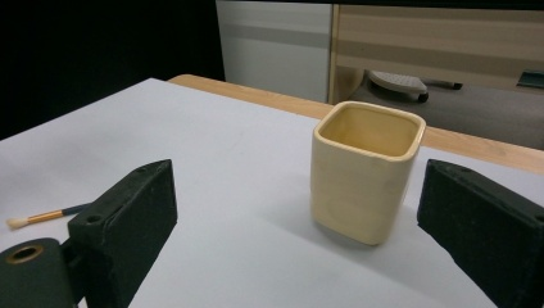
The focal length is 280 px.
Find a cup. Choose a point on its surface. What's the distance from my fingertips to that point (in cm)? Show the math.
Where the fingertips would meet: pixel (293, 170), depth ≈ 11.2 cm
Cup: pixel (366, 170), depth ≈ 21.2 cm
Forward = object depth − fingertip depth = 21.2 − 11.2 = 10.0 cm
Right of the fingertips ≈ 6.3 cm
Down from the fingertips ≈ 0.6 cm
Distance = √(forward² + right² + down²) = √(10.0² + 6.3² + 0.6²) = 11.8 cm
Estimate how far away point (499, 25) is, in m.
1.059
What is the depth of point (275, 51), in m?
1.641
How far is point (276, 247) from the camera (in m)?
0.272
